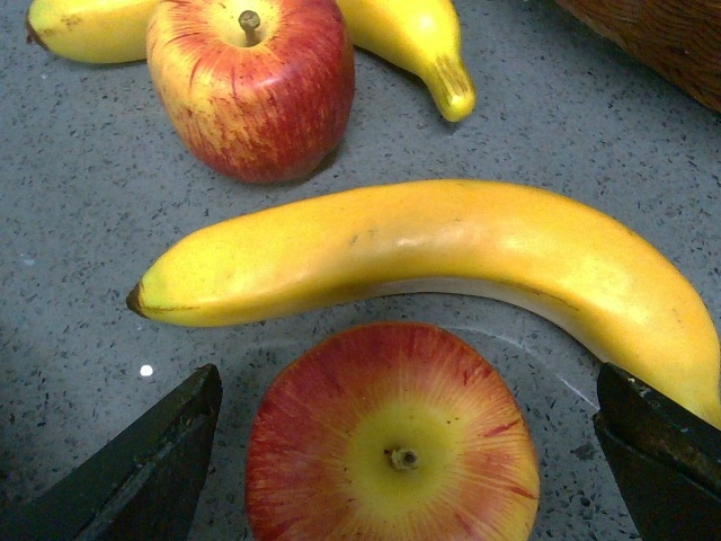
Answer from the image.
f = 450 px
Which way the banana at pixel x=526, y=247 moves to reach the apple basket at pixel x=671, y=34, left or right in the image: right.
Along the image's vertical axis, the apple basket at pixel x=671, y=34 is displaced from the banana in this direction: up.
